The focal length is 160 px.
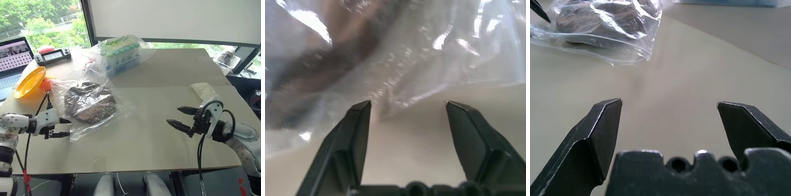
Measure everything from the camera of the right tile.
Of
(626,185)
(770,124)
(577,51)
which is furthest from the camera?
(577,51)

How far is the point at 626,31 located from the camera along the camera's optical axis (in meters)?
0.278

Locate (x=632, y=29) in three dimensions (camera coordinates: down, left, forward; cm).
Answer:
(-12.0, 4.6, 28.2)

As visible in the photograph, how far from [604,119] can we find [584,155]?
0.017m

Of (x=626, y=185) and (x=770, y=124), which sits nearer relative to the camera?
(x=626, y=185)

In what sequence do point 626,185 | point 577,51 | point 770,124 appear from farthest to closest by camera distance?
point 577,51, point 770,124, point 626,185

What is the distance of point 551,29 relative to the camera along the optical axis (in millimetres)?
313

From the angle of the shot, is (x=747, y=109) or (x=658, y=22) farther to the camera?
(x=658, y=22)

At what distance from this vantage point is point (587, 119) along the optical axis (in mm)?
66

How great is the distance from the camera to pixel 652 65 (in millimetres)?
249

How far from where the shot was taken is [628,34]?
276 millimetres

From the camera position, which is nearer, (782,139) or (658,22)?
(782,139)

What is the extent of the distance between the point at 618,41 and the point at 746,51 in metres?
0.216

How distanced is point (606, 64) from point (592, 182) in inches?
8.44

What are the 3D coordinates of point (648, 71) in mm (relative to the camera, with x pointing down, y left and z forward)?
(-39, 15, 240)

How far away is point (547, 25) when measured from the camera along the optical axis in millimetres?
326

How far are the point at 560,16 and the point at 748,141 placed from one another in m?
0.363

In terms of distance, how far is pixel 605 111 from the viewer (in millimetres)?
74

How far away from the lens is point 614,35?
27.2cm

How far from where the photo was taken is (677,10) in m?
0.389

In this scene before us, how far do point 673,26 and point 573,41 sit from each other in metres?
0.194

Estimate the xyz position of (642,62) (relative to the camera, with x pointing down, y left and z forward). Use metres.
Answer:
(-0.056, 0.024, 0.254)
